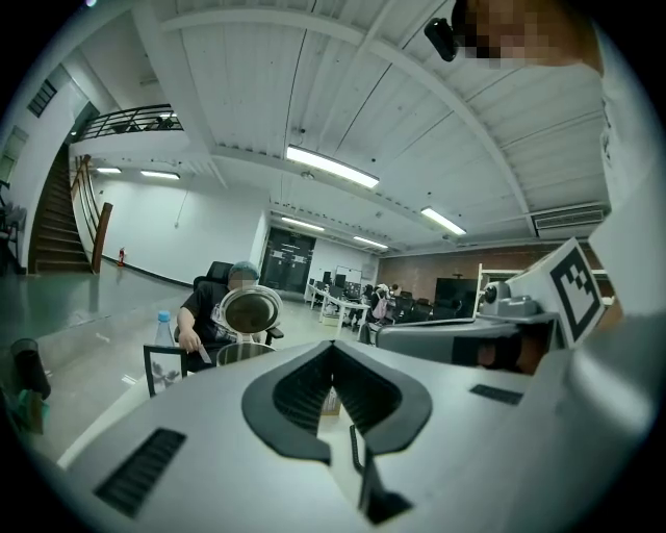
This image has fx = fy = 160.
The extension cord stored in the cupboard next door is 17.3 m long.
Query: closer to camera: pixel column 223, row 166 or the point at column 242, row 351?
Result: The point at column 242, row 351
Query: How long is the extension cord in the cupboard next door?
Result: The extension cord is 17.3 m long.
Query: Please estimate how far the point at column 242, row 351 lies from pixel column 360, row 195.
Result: Approximately 9.4ft
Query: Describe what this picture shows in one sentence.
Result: A fisheye view over a gripper's dark jaws shows a large white-ceilinged room with a person seated nearby, a staircase on the left and desks in the background.
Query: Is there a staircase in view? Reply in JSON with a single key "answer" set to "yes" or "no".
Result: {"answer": "yes"}
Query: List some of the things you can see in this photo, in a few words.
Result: Gripper jaws, staircase, ceiling lights, seated person, bottle, desks
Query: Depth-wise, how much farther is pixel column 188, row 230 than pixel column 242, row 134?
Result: Approximately 3.4ft
